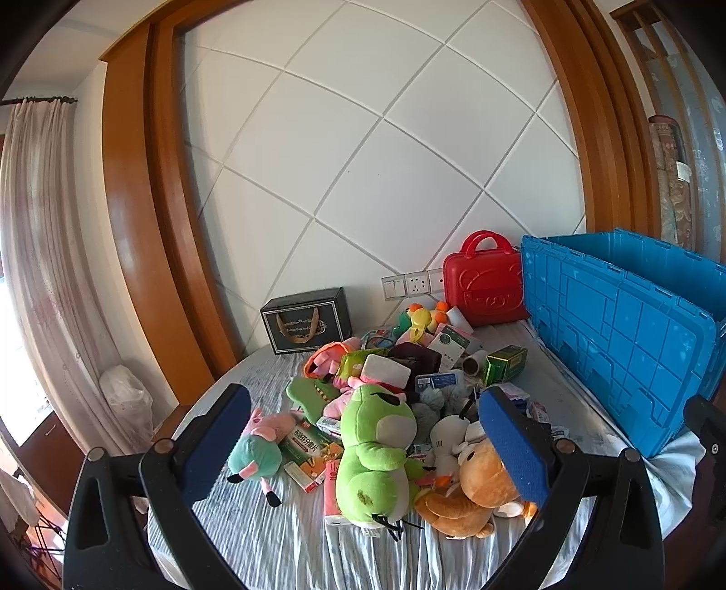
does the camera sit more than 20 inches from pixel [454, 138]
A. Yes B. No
A
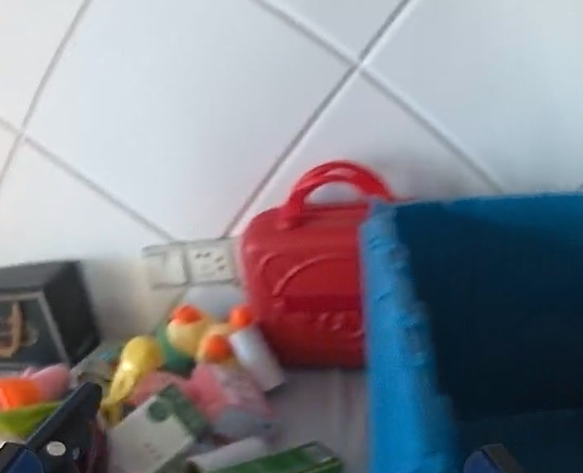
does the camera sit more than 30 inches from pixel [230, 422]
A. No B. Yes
A
